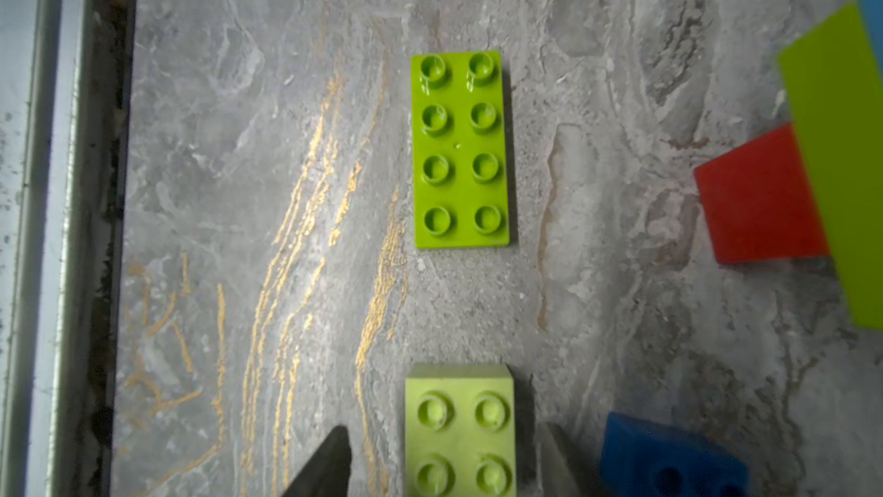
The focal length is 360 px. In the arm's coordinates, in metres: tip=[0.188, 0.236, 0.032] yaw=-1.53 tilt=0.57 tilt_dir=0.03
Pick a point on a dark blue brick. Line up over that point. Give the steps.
Dark blue brick: pixel (679, 488)
Going straight down, the gripper lands at: (451, 434)
Gap right in the picture ≈ 0.062 m
Gap up in the picture ≈ -0.011 m
Picture right, in the arm's axes = (cos(yaw), sin(yaw)) = (cos(-1.53), sin(-1.53)) = (0.041, -0.999)
Picture up, in the arm's axes = (-sin(yaw), cos(yaw)) = (0.999, 0.041)
Move = gap right * picture right + gap up * picture up = 0.062 * (0.041, -0.999) + (-0.011) * (0.999, 0.041) = (-0.008, -0.062) m
Target = tip + move = (0.188, 0.236) + (-0.008, -0.062) = (0.180, 0.174) m
Distance to move = sqrt((-0.008)^2 + (-0.062)^2) = 0.063 m
Already lined up (within 0.02 m)? 0.063 >= 0.02, so no
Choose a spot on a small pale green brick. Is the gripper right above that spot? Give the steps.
Small pale green brick: pixel (460, 446)
Going straight down, the gripper lands at: (451, 434)
Gap right in the picture ≈ 0.003 m
Gap up in the picture ≈ -0.003 m
Picture right, in the arm's axes = (cos(yaw), sin(yaw)) = (cos(-1.53), sin(-1.53)) = (0.041, -0.999)
Picture up, in the arm's axes = (-sin(yaw), cos(yaw)) = (0.999, 0.041)
Move = gap right * picture right + gap up * picture up = 0.003 * (0.041, -0.999) + (-0.003) * (0.999, 0.041) = (-0.003, -0.003) m
Target = tip + move = (0.188, 0.236) + (-0.003, -0.003) = (0.185, 0.233) m
Distance to move = sqrt((-0.003)^2 + (-0.003)^2) = 0.004 m
Lined up (within 0.02 m)? 0.004 < 0.02, so yes
